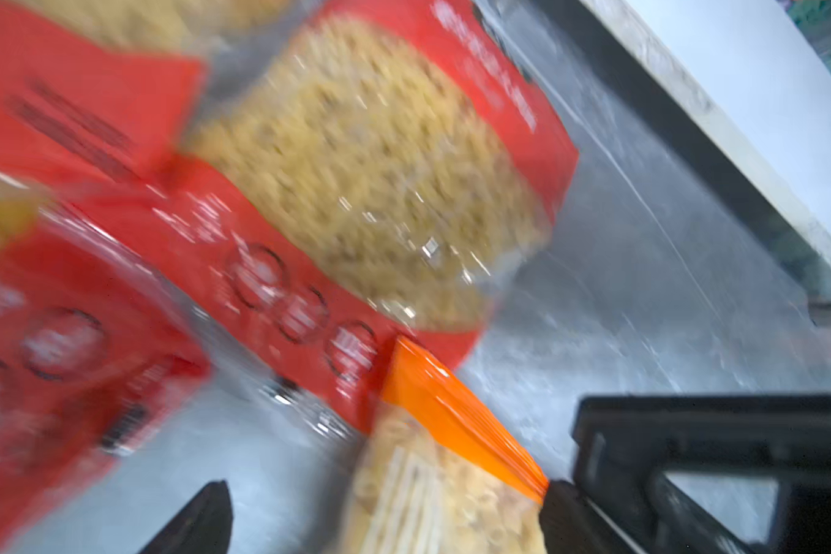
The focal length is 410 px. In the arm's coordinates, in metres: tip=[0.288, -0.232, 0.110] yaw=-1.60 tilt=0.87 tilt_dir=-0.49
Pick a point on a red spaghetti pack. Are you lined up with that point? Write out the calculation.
Red spaghetti pack: pixel (352, 213)
Where the gripper would land if lowered vertically: (285, 459)
Offset right in the image ≈ 0.012 m
Offset up in the image ≈ 0.093 m
Image right, in the arm's axes = (cos(yaw), sin(yaw)) = (cos(-1.60), sin(-1.60)) = (-0.029, -1.000)
Image up, in the arm's axes = (-sin(yaw), cos(yaw)) = (1.000, -0.029)
Move = offset right · image right + offset up · image up = 0.012 · (-0.029, -1.000) + 0.093 · (1.000, -0.029) = (0.093, -0.015) m
Target = tip + move = (0.288, -0.232) + (0.093, -0.015) = (0.381, -0.247) m
Distance to move = √(0.093² + (-0.015)²) = 0.094 m
Lined up (within 0.02 m)? 0.094 ≥ 0.02, so no
